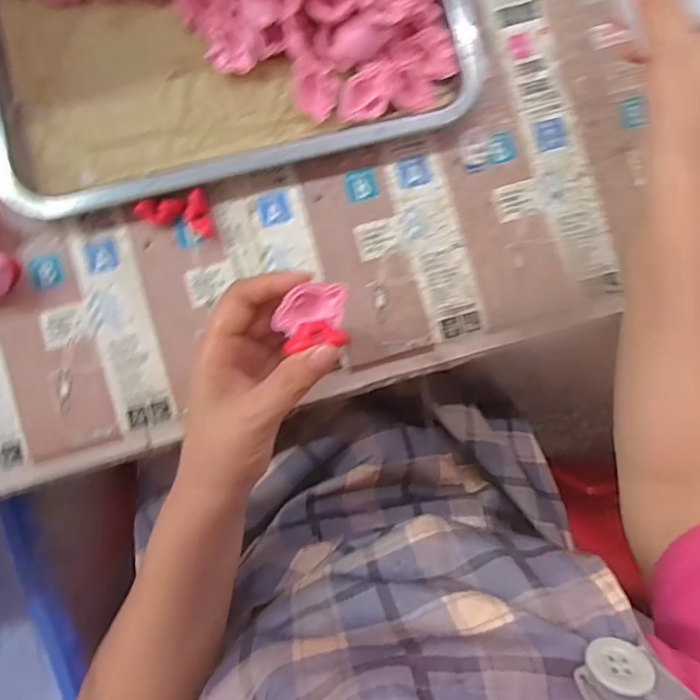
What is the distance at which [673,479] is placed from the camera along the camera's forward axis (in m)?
0.344

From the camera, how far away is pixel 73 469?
0.356 m

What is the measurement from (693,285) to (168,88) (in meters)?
0.334

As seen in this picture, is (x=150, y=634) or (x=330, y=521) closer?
(x=150, y=634)

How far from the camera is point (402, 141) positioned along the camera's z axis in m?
0.370

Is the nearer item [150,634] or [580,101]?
[150,634]

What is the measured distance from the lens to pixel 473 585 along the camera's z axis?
0.307m

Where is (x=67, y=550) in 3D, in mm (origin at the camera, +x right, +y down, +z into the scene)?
(-294, 208, 577)

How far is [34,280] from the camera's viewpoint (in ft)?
1.129

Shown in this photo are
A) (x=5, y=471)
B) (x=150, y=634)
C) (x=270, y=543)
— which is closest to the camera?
(x=150, y=634)

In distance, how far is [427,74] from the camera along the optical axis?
1.167 ft

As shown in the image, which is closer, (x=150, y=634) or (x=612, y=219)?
(x=150, y=634)

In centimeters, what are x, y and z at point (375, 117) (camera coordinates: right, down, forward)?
(1.6, -14.9, 35.4)

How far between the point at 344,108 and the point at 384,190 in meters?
0.058

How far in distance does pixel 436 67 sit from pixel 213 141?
151 mm

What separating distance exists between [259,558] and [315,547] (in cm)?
4.2

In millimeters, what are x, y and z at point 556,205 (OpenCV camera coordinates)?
(138, -98, 381)

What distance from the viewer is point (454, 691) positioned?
0.225 m

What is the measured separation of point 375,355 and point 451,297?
63 mm

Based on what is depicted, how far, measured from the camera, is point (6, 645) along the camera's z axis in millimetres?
616

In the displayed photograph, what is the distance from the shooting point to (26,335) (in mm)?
345

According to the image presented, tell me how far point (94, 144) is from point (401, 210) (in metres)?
0.207

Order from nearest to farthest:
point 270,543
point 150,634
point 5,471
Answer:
1. point 150,634
2. point 5,471
3. point 270,543
